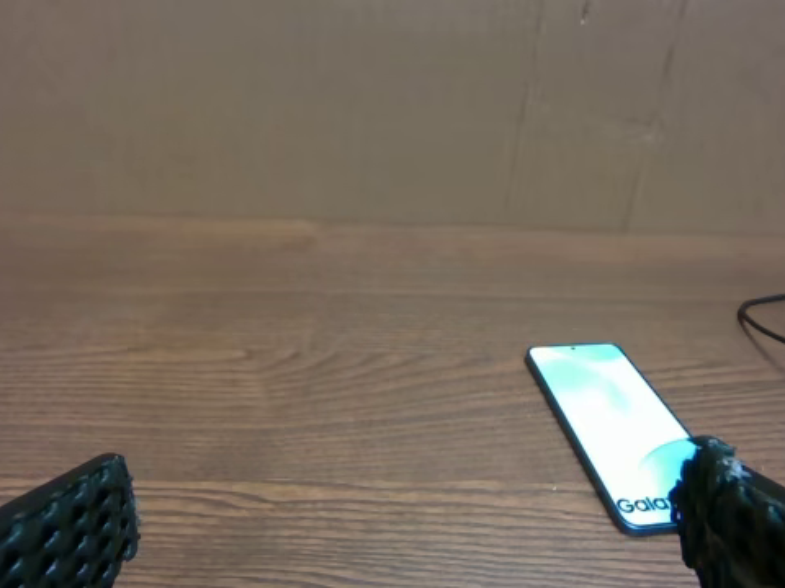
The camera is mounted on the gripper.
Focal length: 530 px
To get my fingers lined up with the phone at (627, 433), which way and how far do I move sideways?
About 14.8 centimeters right.
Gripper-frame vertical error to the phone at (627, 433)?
Go 15.1 centimeters down.
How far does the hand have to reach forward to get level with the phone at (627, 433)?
Around 18.9 centimeters to go.
